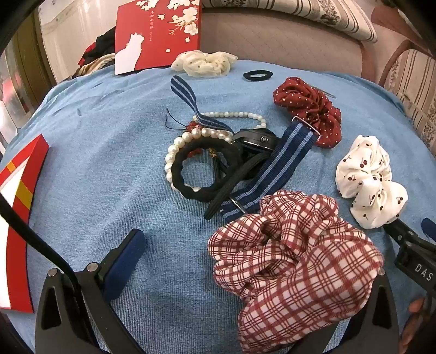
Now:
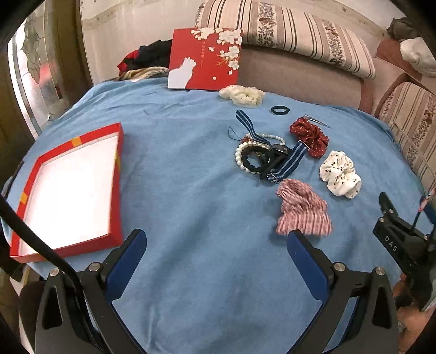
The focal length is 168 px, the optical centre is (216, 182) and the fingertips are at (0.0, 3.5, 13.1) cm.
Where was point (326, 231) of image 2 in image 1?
out of view
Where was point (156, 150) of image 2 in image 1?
[67, 167]
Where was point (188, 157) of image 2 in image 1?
[98, 172]
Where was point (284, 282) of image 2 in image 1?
out of view
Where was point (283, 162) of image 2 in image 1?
[261, 167]
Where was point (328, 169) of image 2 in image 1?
[354, 176]
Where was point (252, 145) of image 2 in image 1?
[200, 135]
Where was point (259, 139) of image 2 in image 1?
[210, 124]
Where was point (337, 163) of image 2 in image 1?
[370, 162]
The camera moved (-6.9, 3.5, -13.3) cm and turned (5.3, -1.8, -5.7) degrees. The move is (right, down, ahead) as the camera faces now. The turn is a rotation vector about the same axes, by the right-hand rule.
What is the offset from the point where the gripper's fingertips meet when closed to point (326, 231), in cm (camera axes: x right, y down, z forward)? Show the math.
In image 1: out of view, so can't triangulate
Depth by eye ≈ 15.1 cm
Right of the camera ≈ 12.1 cm
Down from the camera ≈ 5.5 cm
From the fingertips = (right, down, depth) - fingertips = (12.1, 5.5, 15.1) - (0.0, 3.5, 13.1) = (12.1, 2.0, 2.0) cm
Would the fingertips close on that exact spot? no
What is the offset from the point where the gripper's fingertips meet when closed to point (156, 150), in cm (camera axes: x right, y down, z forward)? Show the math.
In image 1: (67, 167)
Lens distortion: too large to triangulate
Depth by eye ≈ 28.1 cm
Right of the camera ≈ -10.7 cm
Down from the camera ≈ -5.6 cm
From the fingertips = (right, down, depth) - fingertips = (-10.7, -5.6, 28.1) - (0.0, 3.5, 13.1) = (-10.7, -9.1, 15.0) cm
Would the fingertips close on that exact spot? no
